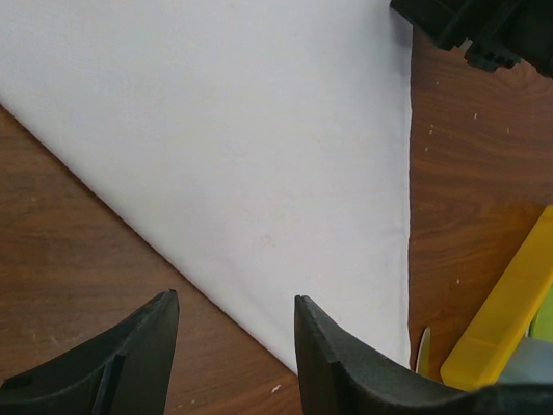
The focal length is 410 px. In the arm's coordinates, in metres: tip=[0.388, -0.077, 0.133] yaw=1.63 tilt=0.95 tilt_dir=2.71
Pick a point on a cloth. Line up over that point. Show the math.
Cloth: at (233, 114)
Going straight down, the gripper lands at: (131, 267)
Error right in the picture ≈ 0.070 m
Error up in the picture ≈ 0.102 m
Picture right, in the arm's axes = (cos(yaw), sin(yaw)) = (cos(1.63), sin(1.63)) = (-0.059, 0.998)
Picture up, in the arm's axes = (-sin(yaw), cos(yaw)) = (-0.998, -0.059)
Move = error right * picture right + error up * picture up = 0.070 * (-0.059, 0.998) + 0.102 * (-0.998, -0.059) = (-0.106, 0.064) m
Target = tip + move = (0.388, -0.077) + (-0.106, 0.064) = (0.282, -0.013) m
Distance to move = sqrt((-0.106)^2 + 0.064^2) = 0.124 m
Lined up before moving (within 0.02 m)? 0.124 >= 0.02, so no
